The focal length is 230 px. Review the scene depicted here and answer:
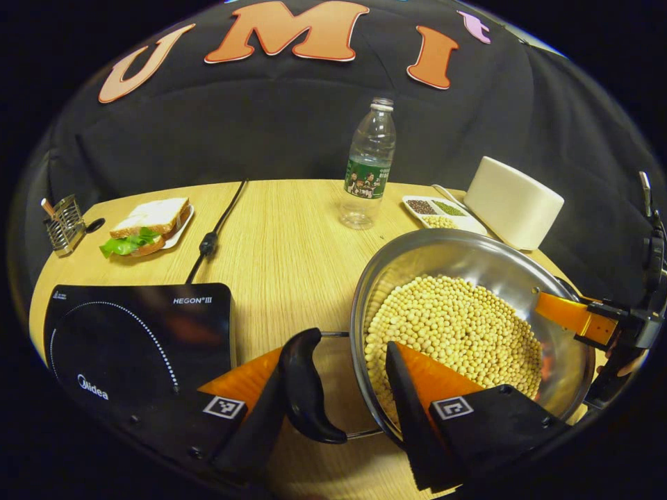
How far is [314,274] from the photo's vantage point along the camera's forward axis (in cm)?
26.4

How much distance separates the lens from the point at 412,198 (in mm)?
435

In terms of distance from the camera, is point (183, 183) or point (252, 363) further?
point (183, 183)

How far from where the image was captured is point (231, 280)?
24.0 centimetres

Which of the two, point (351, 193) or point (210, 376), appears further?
point (351, 193)

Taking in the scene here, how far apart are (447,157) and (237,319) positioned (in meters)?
0.606

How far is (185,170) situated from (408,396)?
1.958 feet

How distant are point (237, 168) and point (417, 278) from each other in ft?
1.514

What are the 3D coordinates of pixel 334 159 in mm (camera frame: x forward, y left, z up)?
(477, -1, 239)

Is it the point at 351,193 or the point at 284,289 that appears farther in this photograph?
the point at 351,193

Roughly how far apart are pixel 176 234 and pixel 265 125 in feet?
1.006

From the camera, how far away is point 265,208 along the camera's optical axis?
391 millimetres

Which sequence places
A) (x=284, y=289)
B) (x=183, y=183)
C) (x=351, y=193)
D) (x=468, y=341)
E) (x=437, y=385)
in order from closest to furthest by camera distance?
(x=437, y=385) < (x=468, y=341) < (x=284, y=289) < (x=351, y=193) < (x=183, y=183)

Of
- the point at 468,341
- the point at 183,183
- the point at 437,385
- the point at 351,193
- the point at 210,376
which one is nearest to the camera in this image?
the point at 437,385

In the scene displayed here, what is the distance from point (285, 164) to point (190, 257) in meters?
0.326

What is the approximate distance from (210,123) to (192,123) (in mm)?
46

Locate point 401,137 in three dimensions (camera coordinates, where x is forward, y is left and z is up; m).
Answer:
(0.432, -0.154, 0.295)

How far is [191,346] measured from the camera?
12.2cm

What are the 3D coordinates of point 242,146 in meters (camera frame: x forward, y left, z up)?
(0.414, 0.202, 0.259)

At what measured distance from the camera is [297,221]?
14.26 inches

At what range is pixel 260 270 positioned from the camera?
0.259 m

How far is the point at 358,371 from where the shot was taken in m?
0.104

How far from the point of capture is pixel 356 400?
14.8 centimetres
